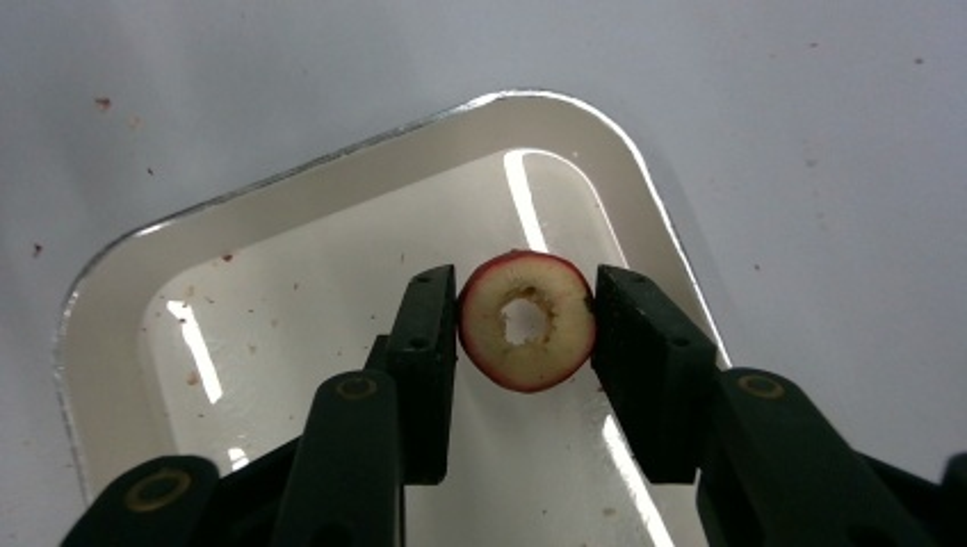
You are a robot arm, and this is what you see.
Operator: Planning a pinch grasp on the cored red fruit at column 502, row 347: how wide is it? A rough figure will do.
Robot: 0.02 m.
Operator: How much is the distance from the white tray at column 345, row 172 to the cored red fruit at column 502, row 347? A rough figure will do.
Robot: 0.07 m.
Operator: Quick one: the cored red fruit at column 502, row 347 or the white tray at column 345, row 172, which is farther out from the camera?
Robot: The white tray.
